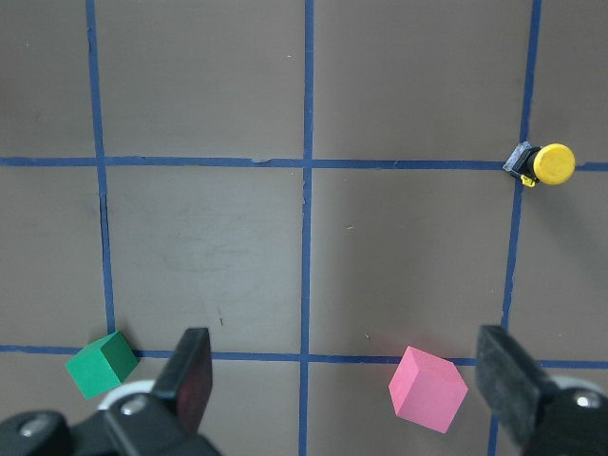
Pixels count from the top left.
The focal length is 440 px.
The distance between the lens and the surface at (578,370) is 54 centimetres.
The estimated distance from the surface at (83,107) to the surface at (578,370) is 66 centimetres.
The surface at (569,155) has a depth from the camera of 42 centimetres.
